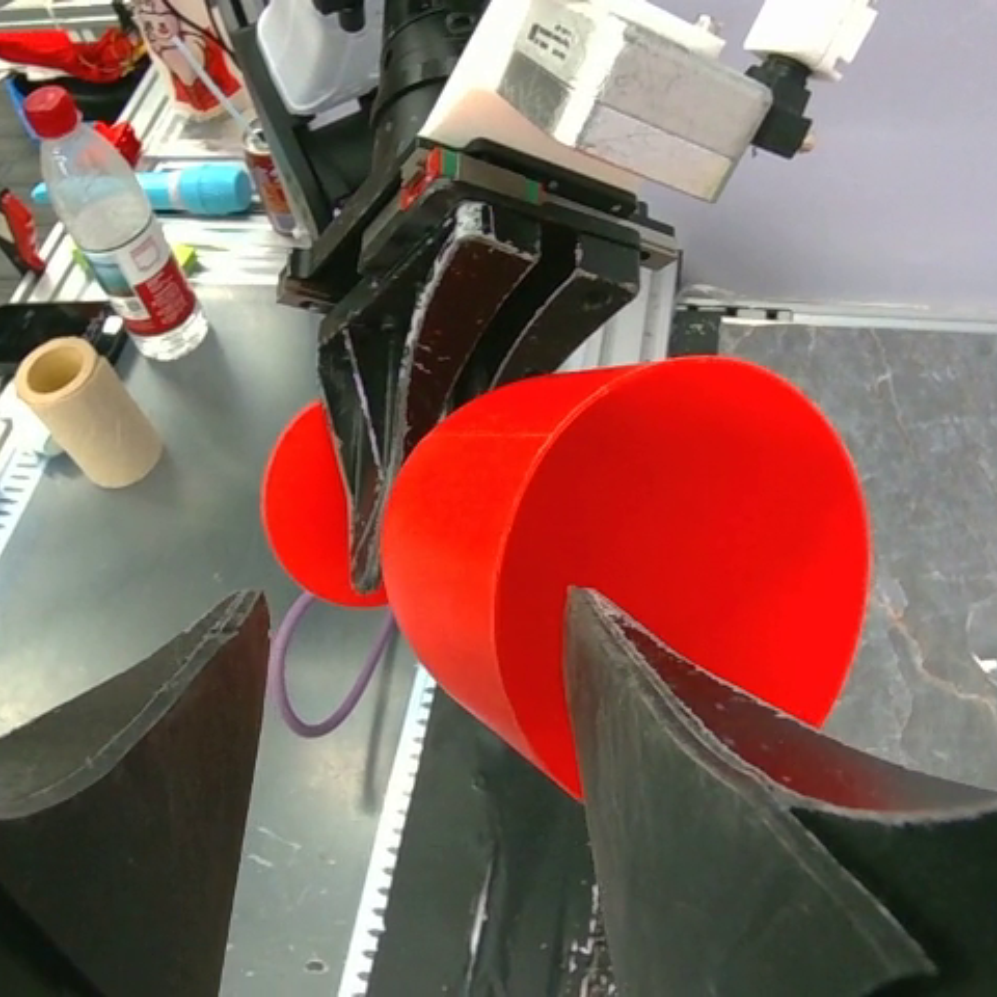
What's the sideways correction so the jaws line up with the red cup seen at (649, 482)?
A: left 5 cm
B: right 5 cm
B
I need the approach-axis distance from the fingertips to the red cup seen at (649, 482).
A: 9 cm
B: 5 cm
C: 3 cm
C
